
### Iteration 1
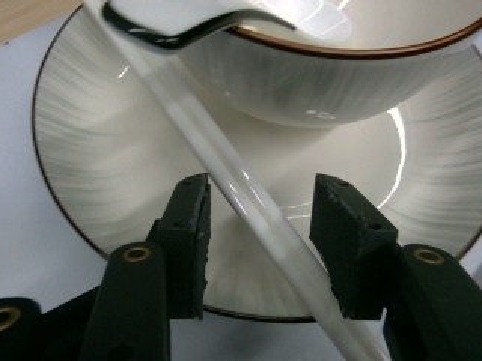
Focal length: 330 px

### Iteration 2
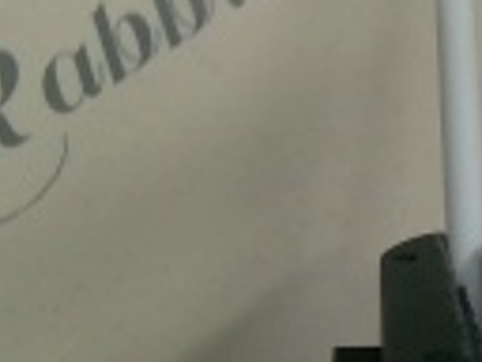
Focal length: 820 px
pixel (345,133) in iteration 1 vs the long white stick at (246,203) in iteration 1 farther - Pixel (345,133) in iteration 1
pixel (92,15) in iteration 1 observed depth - 141 millimeters
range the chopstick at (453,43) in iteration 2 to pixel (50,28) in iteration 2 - 91 millimeters
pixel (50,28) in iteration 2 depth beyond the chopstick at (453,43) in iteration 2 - 59 millimeters
